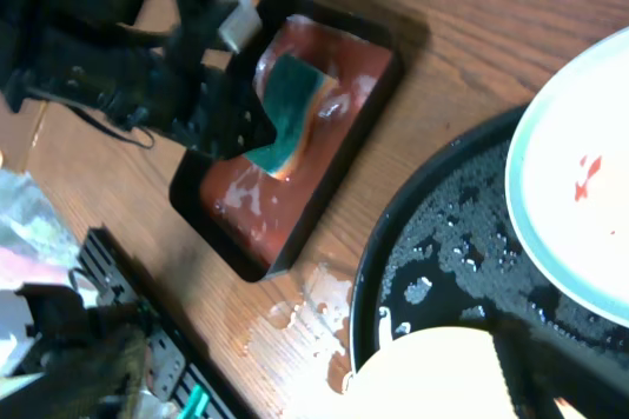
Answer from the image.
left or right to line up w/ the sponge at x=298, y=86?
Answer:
left
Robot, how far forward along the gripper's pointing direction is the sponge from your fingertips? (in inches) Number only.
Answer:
13.0
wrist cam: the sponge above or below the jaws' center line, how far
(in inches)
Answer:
up: 1.0
